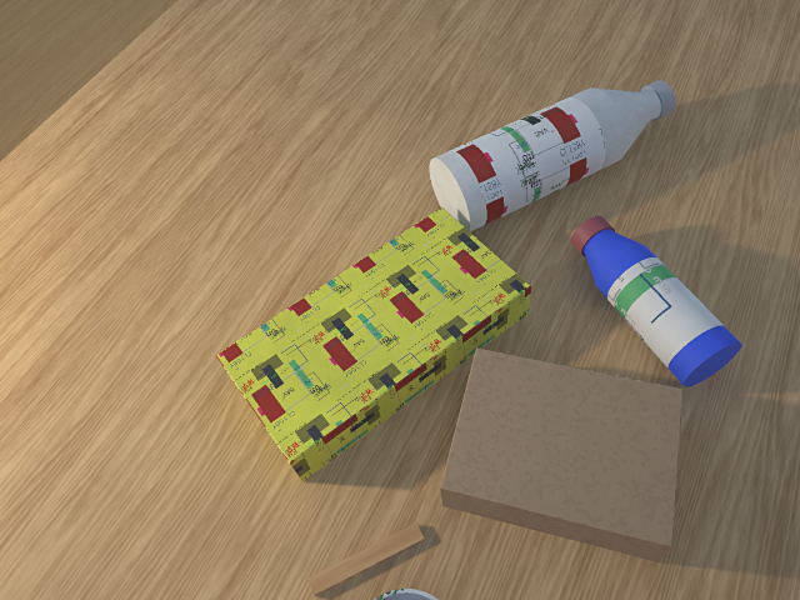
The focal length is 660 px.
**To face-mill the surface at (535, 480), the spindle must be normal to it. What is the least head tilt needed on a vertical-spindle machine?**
0°

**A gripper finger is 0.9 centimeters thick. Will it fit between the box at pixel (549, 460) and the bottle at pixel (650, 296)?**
Yes

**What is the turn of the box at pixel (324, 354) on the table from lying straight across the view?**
37°

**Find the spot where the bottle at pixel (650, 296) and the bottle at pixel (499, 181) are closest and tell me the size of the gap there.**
4.7 centimeters

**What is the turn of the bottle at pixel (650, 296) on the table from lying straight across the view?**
63°

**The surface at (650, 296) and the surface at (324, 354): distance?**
22.3 centimeters

